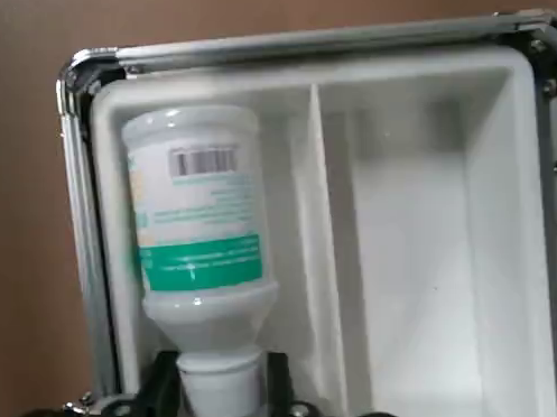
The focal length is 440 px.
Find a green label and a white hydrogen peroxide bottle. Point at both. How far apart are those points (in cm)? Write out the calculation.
Green label: pixel (225, 261), depth ≈ 12.9 cm
White hydrogen peroxide bottle: pixel (193, 155), depth ≈ 12.7 cm
Difference in the image plane ≈ 3.3 cm
Depth difference = 12.9 - 12.7 = 0.2 cm
Total distance = √(difference in the image plane² + depth difference²) = √(3.3² + 0.2²) = 3.3 cm
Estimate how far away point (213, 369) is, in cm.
13.8
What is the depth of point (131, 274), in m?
0.138
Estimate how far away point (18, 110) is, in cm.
24.5
